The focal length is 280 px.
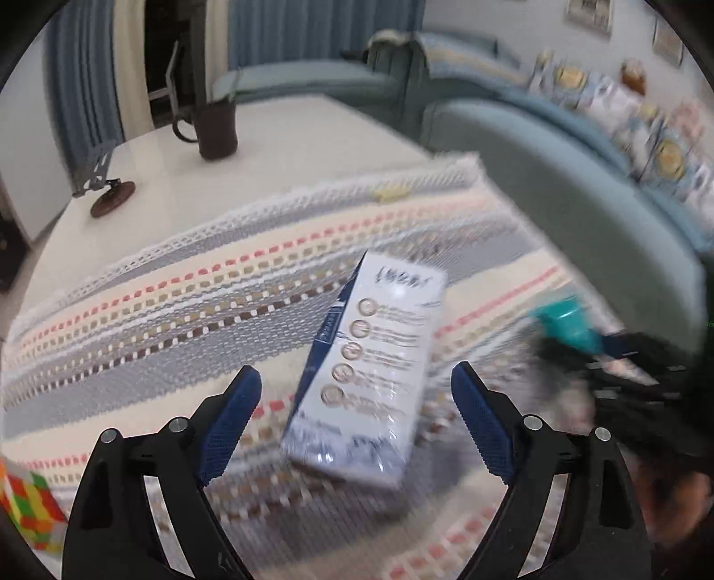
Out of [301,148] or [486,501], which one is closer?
[486,501]

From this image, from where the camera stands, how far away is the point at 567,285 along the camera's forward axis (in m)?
0.231

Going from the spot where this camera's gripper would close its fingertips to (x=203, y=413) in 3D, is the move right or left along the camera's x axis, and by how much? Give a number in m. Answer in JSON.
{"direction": "left", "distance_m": 0.050}

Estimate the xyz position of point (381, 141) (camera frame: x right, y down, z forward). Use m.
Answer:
(0.042, -0.270, 0.427)

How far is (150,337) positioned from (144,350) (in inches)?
0.44

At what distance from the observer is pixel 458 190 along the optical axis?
1.037ft

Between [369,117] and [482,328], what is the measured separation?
107.3cm

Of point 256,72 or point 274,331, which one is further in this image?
point 256,72

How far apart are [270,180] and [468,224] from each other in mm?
240

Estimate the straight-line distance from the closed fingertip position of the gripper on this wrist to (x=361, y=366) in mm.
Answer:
4

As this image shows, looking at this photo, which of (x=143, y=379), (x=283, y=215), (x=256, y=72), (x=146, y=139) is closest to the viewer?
(x=143, y=379)

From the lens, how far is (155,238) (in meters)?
0.231

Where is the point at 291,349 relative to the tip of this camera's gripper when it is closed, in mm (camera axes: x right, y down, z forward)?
(-42, -1, 38)

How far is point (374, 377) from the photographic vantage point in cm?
13.1

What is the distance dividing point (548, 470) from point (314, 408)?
0.329ft

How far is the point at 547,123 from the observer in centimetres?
71.6

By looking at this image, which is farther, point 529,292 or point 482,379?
point 529,292

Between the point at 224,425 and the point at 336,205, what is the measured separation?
9.16 inches

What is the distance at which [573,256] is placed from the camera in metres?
0.563

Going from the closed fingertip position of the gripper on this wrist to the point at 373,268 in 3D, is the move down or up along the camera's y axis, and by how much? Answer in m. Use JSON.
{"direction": "up", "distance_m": 0.051}

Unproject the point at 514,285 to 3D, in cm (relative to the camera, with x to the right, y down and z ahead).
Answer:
(14.2, -0.9, 22.1)

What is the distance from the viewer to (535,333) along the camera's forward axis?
19.0 centimetres

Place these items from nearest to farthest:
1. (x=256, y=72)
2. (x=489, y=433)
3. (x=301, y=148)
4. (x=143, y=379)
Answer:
(x=489, y=433), (x=143, y=379), (x=301, y=148), (x=256, y=72)

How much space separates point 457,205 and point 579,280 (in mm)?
170

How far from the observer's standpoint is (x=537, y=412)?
0.148m

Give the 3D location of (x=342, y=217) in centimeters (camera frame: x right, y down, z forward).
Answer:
(-1.5, -7.5, 25.5)

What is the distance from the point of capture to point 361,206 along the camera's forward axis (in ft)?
0.880
